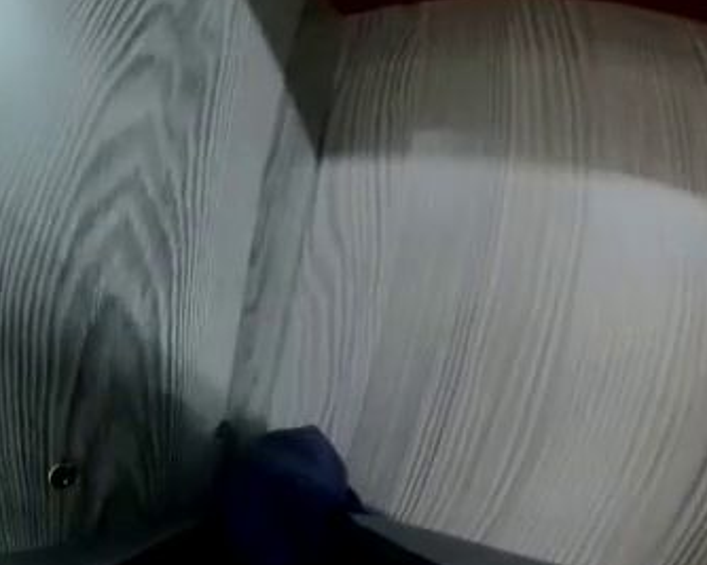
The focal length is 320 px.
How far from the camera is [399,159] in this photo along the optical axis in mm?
131

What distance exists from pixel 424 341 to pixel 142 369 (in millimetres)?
97

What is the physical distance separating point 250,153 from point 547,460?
14.7 centimetres

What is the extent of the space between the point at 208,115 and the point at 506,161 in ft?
0.330

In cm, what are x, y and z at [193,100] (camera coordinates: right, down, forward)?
(-4.4, -5.6, 8.4)

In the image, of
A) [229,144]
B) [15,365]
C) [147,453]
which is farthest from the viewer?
[229,144]

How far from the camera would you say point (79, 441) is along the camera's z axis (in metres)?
0.058

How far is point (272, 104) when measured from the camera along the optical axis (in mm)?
114

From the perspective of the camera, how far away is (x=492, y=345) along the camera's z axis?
0.109 m

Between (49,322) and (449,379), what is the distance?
124 mm

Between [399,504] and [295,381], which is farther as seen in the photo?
[295,381]

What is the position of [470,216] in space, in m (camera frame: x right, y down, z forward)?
(0.042, -0.024, 0.118)

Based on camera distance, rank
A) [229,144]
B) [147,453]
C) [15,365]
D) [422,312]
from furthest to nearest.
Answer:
[422,312], [229,144], [147,453], [15,365]

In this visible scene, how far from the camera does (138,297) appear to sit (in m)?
0.075

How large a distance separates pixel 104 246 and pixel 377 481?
0.128 m

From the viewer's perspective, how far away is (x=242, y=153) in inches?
4.12

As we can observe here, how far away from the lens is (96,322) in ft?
0.208

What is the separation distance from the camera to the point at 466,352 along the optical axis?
0.367 ft

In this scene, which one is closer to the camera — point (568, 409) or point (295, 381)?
point (568, 409)

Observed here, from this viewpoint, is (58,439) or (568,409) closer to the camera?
(58,439)

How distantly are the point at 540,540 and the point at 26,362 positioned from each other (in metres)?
0.169

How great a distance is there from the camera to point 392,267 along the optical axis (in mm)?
127

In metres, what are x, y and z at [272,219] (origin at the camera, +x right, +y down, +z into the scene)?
(-0.031, -0.025, 0.123)
